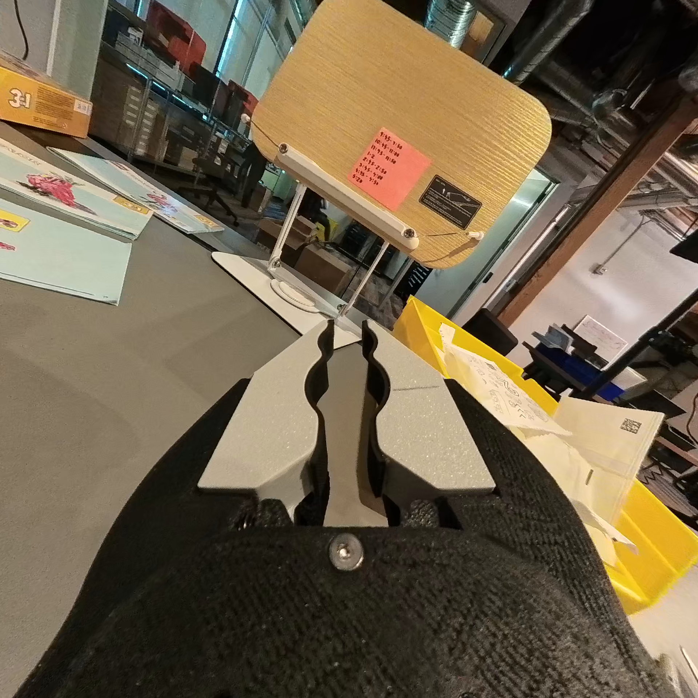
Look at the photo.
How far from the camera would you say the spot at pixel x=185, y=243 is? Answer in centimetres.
~39.3 cm
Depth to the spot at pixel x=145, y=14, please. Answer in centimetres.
~287.4 cm
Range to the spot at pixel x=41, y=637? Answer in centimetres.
~9.0 cm
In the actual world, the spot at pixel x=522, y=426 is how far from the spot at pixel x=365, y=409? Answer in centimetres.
~14.1 cm
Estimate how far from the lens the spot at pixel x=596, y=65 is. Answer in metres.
~2.608 m
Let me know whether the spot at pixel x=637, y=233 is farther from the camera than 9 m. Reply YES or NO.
NO
